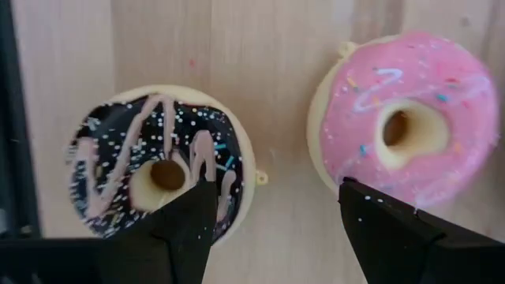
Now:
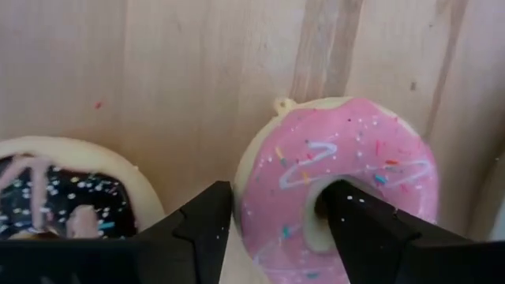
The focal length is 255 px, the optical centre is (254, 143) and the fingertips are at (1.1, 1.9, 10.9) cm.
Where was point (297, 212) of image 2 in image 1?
[371, 132]
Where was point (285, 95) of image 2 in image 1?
[347, 41]
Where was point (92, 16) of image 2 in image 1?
out of view
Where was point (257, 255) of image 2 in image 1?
[337, 175]
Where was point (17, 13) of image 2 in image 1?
out of view
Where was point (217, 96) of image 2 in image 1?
[288, 48]
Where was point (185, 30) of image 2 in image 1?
out of view
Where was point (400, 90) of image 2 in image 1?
[452, 26]
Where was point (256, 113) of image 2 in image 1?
[322, 60]
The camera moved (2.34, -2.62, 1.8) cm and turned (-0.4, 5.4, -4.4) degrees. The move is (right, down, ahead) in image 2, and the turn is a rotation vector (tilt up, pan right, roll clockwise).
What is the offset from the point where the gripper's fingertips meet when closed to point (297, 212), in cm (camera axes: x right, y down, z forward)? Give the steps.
Same point in image 1: (371, 132)
Lens distortion: small
Without the rotation = (371, 132) rotated by (0.4, -5.4, 4.4) degrees = (344, 138)
Shift in y = 138 - 212 = -74 px
Pixels from centre = 138 - 143 = -5 px
Depth = (focal length · move down - pixels from centre · move ahead) / shift = (255 · (-2.62) - (-5) · 1.8) / (-74) = (-668.1 - (-9)) / (-74) = -659.1 / (-74) = 8.9 cm
Right of the camera = (x - centre x) · depth / focal length = (297 - 254) · 8.9 / 255 = 1.5 cm
Down from the camera = (y - centre y) · depth / focal length = (212 - 143) · 8.9 / 255 = 2.4 cm
From the fingertips = (right, down, depth) - fingertips = (1.5, 2.4, 8.9) - (1.1, 1.9, 10.9) = (0.4, 0.5, -2.0) cm
Would closing now pinch that exact spot? yes
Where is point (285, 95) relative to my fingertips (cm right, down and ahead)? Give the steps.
Same point in image 1: (347, 41)
Lens distortion: small
Without the rotation = (347, 41) rotated by (0.4, -5.4, 4.4) degrees = (328, 48)
Shift in y = 48 - 95 = -47 px
Pixels from centre = 48 - 143 = -95 px
Depth = (focal length · move down - pixels from centre · move ahead) / shift = (255 · (-2.62) - (-95) · 1.8) / (-47) = (-668.1 - (-171)) / (-47) = -497.1 / (-47) = 10.6 cm
Right of the camera = (x - centre x) · depth / focal length = (285 - 254) · 10.6 / 255 = 1.3 cm
Down from the camera = (y - centre y) · depth / focal length = (95 - 143) · 10.6 / 255 = -2.0 cm
From the fingertips = (right, down, depth) - fingertips = (1.3, -2.0, 10.6) - (1.1, 1.9, 10.9) = (0.2, -3.9, -0.3) cm
Would closing now pinch that exact spot? no
